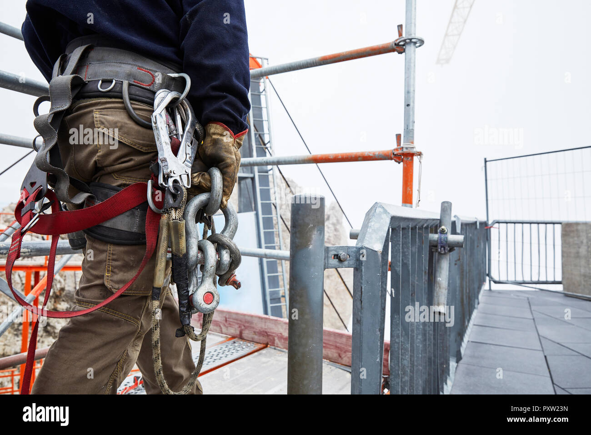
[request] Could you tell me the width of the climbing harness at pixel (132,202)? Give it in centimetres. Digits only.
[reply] 42.3
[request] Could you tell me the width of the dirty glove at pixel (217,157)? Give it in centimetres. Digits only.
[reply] 10.3
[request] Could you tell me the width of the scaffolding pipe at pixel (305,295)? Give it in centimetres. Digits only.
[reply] 5.3
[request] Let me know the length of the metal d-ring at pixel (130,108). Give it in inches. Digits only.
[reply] 4.7
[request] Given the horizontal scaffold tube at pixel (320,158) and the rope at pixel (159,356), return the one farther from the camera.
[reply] horizontal scaffold tube
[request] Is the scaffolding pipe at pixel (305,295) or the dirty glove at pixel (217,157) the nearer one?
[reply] scaffolding pipe
